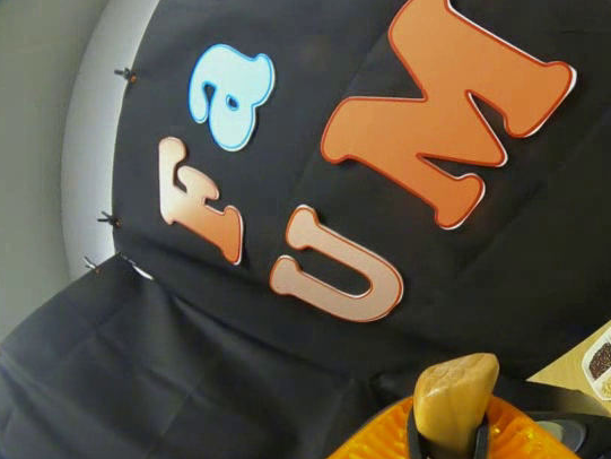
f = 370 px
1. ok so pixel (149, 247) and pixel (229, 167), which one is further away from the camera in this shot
pixel (149, 247)
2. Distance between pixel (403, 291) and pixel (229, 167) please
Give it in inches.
19.3
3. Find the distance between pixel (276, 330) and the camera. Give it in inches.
40.0
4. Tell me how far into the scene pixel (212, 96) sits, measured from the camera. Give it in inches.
28.9
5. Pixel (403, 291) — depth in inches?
28.9
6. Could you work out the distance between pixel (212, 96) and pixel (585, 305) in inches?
36.7
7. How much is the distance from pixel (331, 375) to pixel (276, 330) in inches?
8.4
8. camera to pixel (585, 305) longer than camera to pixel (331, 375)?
no
